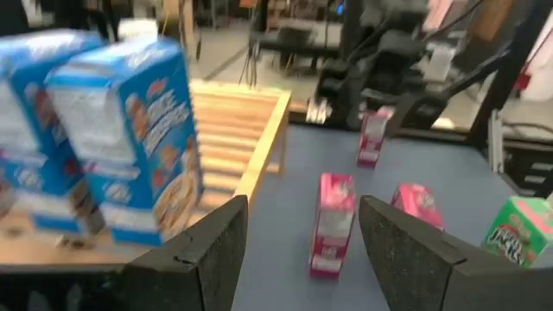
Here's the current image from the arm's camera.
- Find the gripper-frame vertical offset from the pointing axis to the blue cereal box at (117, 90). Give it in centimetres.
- up by 4.1 centimetres
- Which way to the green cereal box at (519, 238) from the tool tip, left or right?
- right
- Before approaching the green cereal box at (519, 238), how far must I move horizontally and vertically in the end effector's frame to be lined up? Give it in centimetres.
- right by 27.8 centimetres; down by 14.8 centimetres
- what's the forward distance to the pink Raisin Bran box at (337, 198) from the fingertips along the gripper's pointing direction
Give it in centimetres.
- 19.6 centimetres
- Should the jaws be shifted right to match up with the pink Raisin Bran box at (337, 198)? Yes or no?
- yes
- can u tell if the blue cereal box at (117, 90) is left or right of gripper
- left
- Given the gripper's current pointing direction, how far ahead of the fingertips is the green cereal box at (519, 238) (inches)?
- 7.2 inches
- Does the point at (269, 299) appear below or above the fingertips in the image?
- below
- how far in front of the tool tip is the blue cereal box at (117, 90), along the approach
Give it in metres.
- 0.038 metres
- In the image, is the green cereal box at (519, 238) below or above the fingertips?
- below
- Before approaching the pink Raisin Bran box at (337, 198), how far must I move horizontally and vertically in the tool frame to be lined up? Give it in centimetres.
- right by 5.8 centimetres; down by 10.0 centimetres
